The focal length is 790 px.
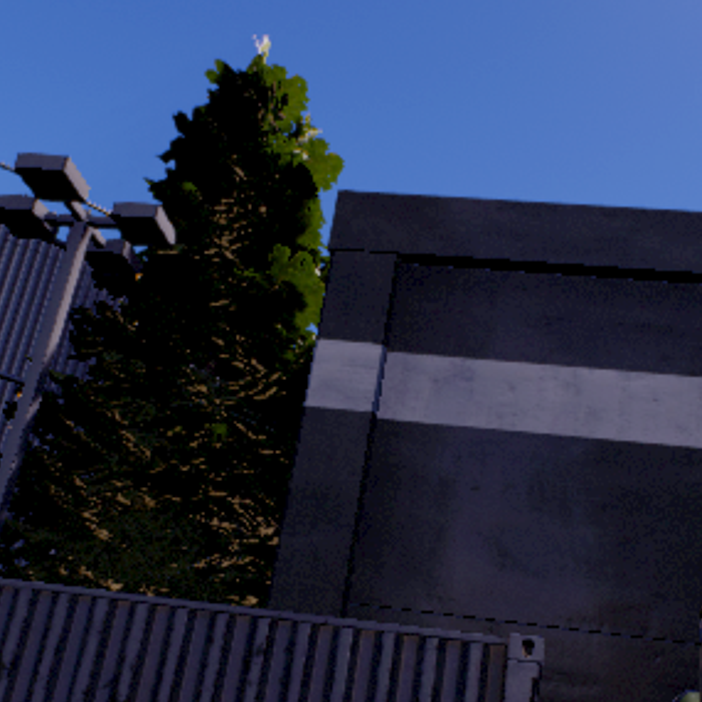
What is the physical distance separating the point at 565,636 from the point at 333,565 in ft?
9.80

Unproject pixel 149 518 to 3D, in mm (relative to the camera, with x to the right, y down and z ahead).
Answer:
(-3165, 2700, 12480)

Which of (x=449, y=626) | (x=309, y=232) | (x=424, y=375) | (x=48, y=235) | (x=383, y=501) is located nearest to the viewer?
(x=449, y=626)

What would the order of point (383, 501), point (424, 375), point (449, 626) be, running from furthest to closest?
point (424, 375)
point (383, 501)
point (449, 626)

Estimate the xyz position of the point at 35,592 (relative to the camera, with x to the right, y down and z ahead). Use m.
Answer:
(-2.15, 1.67, 5.38)

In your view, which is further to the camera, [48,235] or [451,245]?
[48,235]

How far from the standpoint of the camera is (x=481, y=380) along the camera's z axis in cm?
1076

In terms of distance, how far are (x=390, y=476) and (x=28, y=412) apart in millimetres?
4759

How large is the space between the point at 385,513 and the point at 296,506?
3.78ft

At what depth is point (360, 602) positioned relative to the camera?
376 inches

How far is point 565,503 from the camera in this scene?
978 cm

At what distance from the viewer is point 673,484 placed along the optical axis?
31.8 feet

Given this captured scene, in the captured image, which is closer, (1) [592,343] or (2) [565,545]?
(2) [565,545]

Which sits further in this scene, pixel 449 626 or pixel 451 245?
pixel 451 245

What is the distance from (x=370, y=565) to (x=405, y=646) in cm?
502

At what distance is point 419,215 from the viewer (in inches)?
466

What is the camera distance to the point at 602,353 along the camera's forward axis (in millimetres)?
10697

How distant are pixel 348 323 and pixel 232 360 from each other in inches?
160

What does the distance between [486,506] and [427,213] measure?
4439mm

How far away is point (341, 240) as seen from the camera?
1185 centimetres

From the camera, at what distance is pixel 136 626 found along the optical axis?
5137 mm

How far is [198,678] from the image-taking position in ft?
16.2

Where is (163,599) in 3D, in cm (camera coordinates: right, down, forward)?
(-125, 168, 519)
